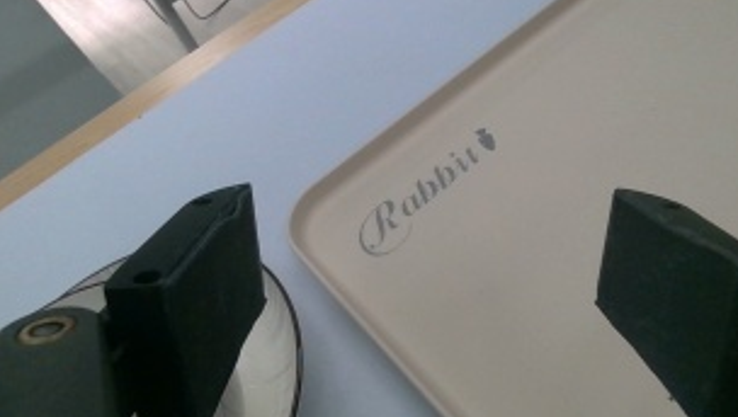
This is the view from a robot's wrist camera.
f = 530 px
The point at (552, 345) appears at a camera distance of 8 inches.
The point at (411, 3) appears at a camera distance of 17 inches.
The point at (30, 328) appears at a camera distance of 3 inches.
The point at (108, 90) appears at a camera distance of 70 inches.
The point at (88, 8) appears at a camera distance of 120 inches.
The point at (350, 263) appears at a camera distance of 11 inches.
